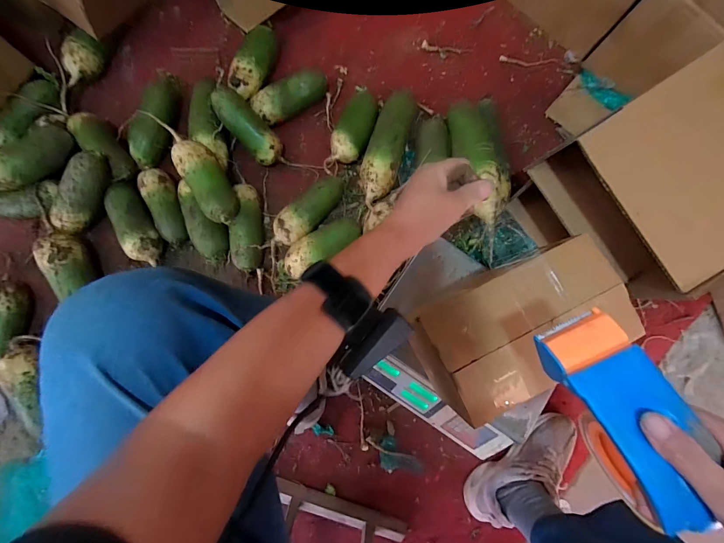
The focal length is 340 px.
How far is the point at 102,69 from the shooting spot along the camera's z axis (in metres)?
0.695

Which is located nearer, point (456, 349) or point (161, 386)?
point (161, 386)

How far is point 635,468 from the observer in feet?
0.778

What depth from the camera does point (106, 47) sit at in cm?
68.9

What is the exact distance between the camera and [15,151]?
1.883 feet

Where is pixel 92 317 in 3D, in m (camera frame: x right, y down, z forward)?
(-0.188, 0.032, 0.235)

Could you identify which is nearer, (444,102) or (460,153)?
(460,153)

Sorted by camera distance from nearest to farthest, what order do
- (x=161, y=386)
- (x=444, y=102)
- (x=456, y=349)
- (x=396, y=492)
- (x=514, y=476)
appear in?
(x=161, y=386)
(x=456, y=349)
(x=514, y=476)
(x=396, y=492)
(x=444, y=102)

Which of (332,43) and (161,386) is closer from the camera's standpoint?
(161,386)

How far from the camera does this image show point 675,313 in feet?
2.258

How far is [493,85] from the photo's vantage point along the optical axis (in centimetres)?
76.9

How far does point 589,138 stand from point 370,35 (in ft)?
1.718

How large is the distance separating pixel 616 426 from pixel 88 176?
0.783m

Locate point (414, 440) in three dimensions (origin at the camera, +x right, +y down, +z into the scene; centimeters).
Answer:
(10.2, 32.5, 65.1)

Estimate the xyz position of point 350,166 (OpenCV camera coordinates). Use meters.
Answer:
(-0.024, -0.224, 0.723)

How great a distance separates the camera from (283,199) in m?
0.712

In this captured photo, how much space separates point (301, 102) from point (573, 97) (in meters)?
0.612

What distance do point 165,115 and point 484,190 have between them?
65.1 centimetres

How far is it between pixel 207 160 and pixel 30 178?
30.2cm

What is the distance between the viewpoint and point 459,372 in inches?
15.68

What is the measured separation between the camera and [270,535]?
317 millimetres

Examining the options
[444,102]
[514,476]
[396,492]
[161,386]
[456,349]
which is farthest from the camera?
[444,102]

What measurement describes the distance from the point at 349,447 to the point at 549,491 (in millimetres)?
345
